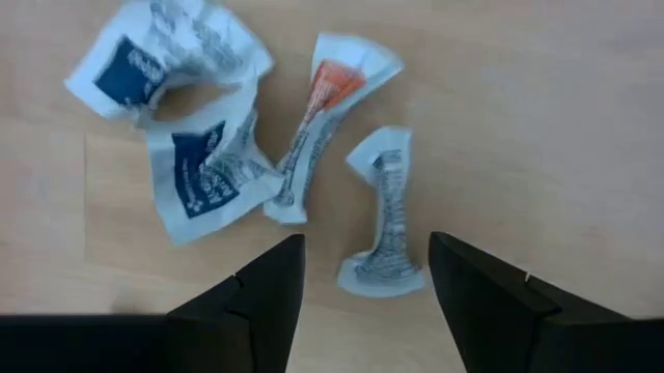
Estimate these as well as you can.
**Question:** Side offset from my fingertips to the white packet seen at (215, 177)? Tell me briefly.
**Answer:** About 4.7 cm to the left.

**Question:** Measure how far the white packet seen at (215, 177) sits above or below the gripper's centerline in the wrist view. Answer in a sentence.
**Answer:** Move 2.2 cm up.

